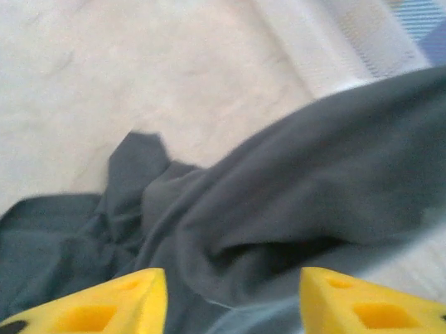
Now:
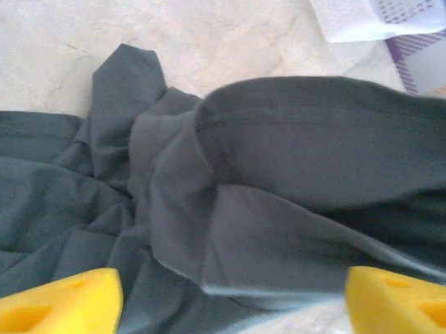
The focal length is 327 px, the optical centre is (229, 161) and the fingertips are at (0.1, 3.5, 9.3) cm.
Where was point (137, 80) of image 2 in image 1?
[143, 159]
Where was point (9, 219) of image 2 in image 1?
[43, 283]
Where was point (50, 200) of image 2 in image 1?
[75, 265]
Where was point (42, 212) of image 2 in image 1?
[69, 276]
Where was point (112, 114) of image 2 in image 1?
[124, 188]
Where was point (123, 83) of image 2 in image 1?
[133, 162]
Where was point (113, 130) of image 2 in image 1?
[126, 201]
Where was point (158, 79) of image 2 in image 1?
[161, 156]
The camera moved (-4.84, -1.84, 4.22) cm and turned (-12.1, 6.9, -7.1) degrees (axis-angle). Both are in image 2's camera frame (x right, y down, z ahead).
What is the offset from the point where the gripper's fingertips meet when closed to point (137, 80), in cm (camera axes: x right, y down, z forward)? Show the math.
In image 1: (143, 159)
Lens distortion: small
Corrected for the turn = (143, 159) rotated by (12.1, -6.9, 7.1) degrees = (102, 73)
Parallax in x = 102 − 137 = -35 px
Pixels from centre = 102 − 229 = -127 px
Depth = (focal length × move right − pixels from centre × move ahead) ÷ parallax = (327 × (-4.84) − (-127) × 4.22) ÷ (-35) = (-1582.68 − (-535.94)) ÷ (-35) = -1046.74 ÷ (-35) = 29.9 cm
Right of the camera ≈ -8.6 cm
Down from the camera ≈ -7.4 cm
Offset = (right, down, depth) − fingertips = (-8.6, -7.4, 29.9) − (0.1, 3.5, 9.3) = (-8.7, -10.9, 20.6) cm
Would closing now pinch that exact spot? no
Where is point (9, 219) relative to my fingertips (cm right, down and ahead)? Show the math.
In image 1: (43, 283)
Lens distortion: small
Corrected for the turn = (43, 283) rotated by (12.1, -6.9, 7.1) degrees = (-12, 189)
Parallax in y = 189 − 219 = -30 px
Pixels from centre = 189 − 161 = 28 px
Depth = (focal length × move down − pixels from centre × move ahead) ÷ parallax = (327 × (-1.84) − 28 × 4.22) ÷ (-30) = (-601.68 − 118.16) ÷ (-30) = -719.84 ÷ (-30) = 24.0 cm
Right of the camera ≈ -16.4 cm
Down from the camera ≈ 4.3 cm
Offset = (right, down, depth) − fingertips = (-16.4, 4.3, 24.0) − (0.1, 3.5, 9.3) = (-16.5, 0.8, 14.7) cm
Would closing now pinch that exact spot? no
